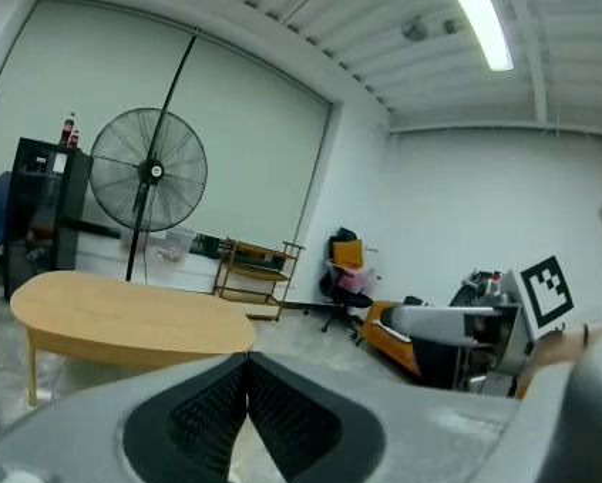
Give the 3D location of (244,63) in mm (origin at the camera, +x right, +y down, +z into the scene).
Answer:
(-496, -1891, 1845)

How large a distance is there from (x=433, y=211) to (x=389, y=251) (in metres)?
0.717

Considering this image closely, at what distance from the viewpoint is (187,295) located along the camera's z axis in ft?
3.224

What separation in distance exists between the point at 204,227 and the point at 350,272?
1576 mm

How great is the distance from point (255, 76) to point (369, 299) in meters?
2.767

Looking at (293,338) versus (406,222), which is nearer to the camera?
(293,338)

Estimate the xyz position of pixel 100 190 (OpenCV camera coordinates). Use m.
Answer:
(-1.194, -0.334, 0.931)

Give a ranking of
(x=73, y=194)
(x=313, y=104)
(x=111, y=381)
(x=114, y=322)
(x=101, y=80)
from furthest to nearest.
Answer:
(x=313, y=104) → (x=101, y=80) → (x=73, y=194) → (x=111, y=381) → (x=114, y=322)

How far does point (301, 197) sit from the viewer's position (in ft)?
8.465

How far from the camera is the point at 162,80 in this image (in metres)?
1.421

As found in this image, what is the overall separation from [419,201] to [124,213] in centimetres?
303.3

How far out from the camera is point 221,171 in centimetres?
196.5

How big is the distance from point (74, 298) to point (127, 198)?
2.536 feet

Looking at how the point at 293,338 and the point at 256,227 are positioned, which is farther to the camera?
the point at 256,227

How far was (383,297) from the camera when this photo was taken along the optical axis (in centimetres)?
268.3

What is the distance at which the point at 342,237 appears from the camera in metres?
2.725

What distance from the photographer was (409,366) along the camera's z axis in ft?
5.555

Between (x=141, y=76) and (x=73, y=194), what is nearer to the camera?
(x=73, y=194)

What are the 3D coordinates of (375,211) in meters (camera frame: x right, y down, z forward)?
(1.060, -0.423, 3.098)

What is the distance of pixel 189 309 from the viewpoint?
0.856 metres

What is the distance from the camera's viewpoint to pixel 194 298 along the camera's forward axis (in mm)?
986

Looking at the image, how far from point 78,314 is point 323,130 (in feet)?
9.509

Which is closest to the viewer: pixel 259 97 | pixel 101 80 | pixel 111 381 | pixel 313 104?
pixel 111 381
